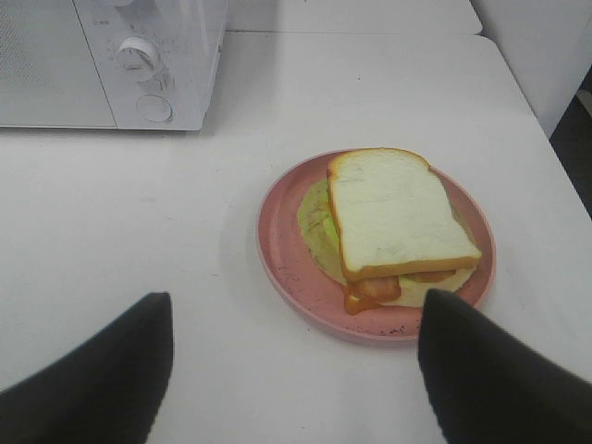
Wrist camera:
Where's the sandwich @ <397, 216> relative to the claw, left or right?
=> Right, judging by the image.
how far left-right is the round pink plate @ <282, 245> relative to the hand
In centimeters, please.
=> I'd say 0.6 cm to the left.
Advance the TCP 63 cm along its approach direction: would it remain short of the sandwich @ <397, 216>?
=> No.
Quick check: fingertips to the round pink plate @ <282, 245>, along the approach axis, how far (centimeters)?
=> Roughly 28.3 cm.
